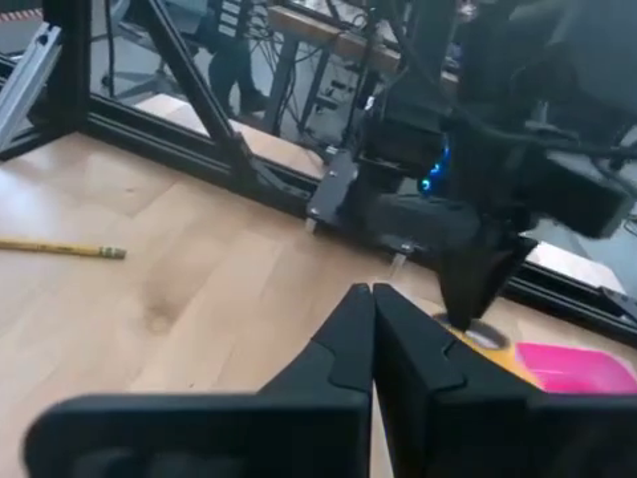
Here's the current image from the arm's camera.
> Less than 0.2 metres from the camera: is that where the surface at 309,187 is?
No.
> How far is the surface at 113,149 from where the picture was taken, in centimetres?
49.0 centimetres.
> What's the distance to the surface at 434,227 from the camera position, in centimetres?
23.2 centimetres.
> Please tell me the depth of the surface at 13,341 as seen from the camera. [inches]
11.0 inches.
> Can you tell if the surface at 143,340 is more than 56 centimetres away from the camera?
No.
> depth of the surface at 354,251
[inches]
18.6 inches.
